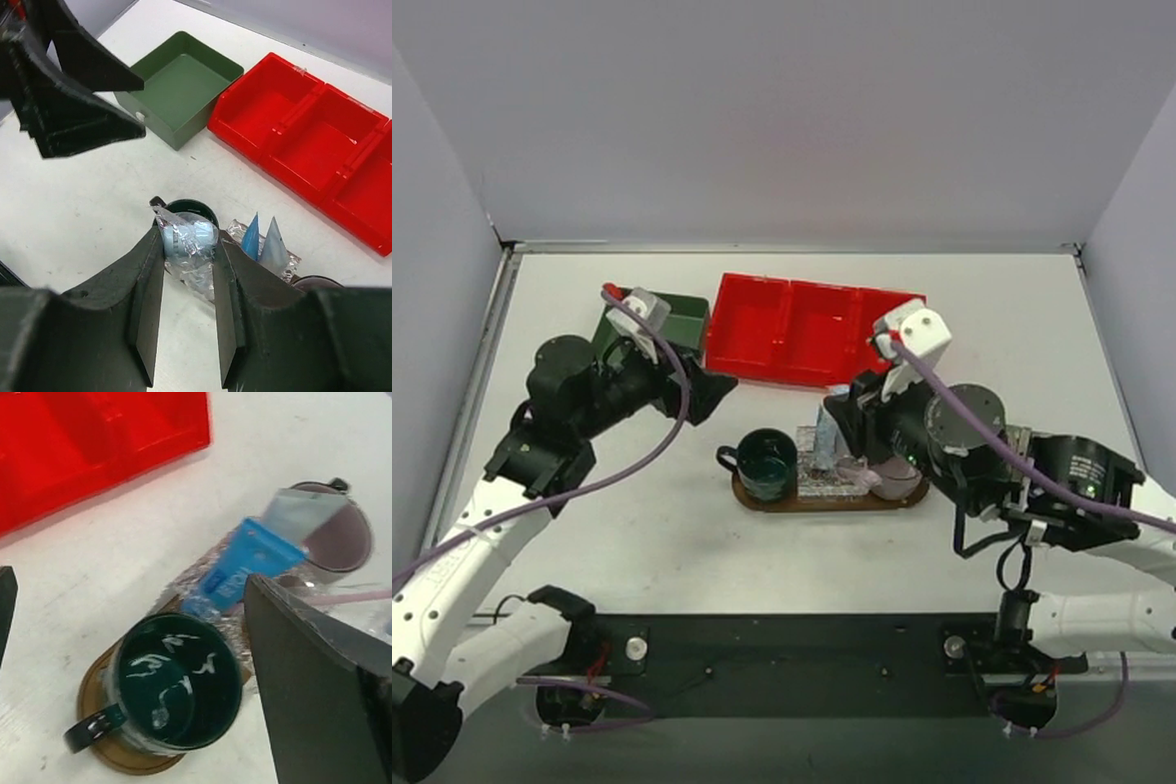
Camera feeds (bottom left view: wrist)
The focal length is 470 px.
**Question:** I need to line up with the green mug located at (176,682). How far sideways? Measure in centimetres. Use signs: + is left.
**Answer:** -3.0

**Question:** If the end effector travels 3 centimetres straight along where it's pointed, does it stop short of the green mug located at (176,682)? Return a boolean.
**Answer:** true

